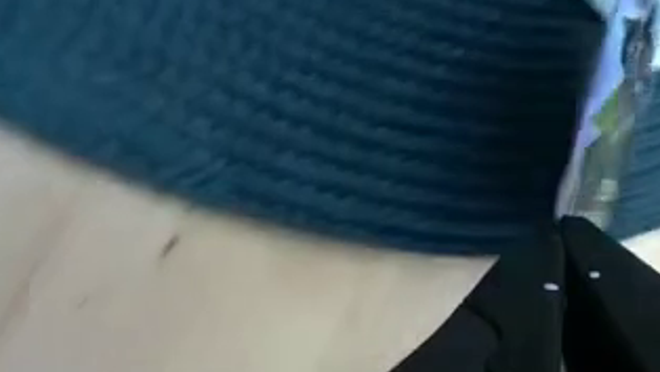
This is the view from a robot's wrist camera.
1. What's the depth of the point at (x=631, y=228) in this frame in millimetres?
The camera is 155 mm from the point at (x=631, y=228).
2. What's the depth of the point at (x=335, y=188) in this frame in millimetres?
The camera is 127 mm from the point at (x=335, y=188).
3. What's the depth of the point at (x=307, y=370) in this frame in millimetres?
The camera is 128 mm from the point at (x=307, y=370).
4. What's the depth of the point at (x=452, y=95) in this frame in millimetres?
The camera is 137 mm from the point at (x=452, y=95).
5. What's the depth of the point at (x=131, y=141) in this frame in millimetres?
The camera is 116 mm from the point at (x=131, y=141).
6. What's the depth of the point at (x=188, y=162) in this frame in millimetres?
The camera is 119 mm from the point at (x=188, y=162).
